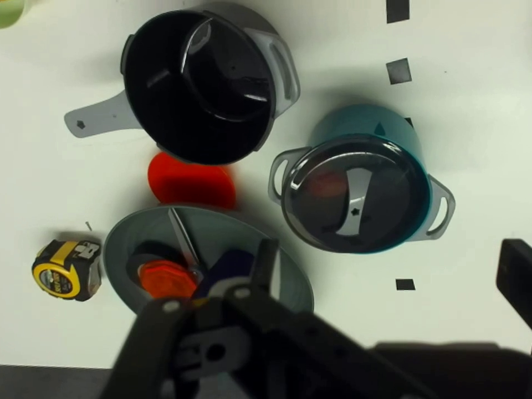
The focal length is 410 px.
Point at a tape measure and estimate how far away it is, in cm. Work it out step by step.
Location: (66, 265)
Opposite edges: (65, 298), (66, 241)
Apparent size = sqrt((66 - 65)^2 + (298 - 241)^2) = 57 px
Actual size: about 7.2 cm
Distance from the camera = focal length * actual size / apparent size = 410 * 7.2 / 57 = 51.8 cm
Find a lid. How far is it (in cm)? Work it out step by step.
Location: (357, 187)
Opposite edges: (282, 193), (429, 193)
Apparent size = 429 - 282 = 147 px
Actual size: about 11.4 cm
Distance from the camera = focal length * actual size / apparent size = 410 * 11.4 / 147 = 31.8 cm
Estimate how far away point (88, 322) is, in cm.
60.3
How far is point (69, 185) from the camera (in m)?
0.471
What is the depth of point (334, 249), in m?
0.350
